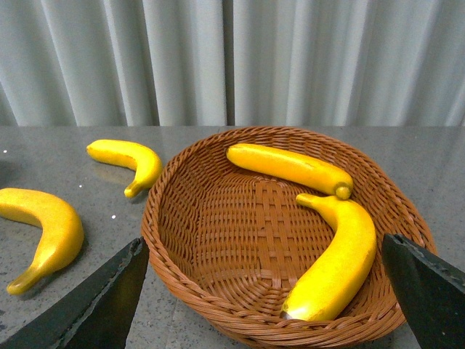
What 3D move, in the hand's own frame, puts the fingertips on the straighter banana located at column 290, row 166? right 68 millimeters, down 109 millimeters, forward 265 millimeters
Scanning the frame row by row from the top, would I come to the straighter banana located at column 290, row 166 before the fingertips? yes
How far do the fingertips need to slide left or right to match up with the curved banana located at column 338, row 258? right 80 millimeters
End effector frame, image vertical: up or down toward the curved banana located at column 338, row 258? down
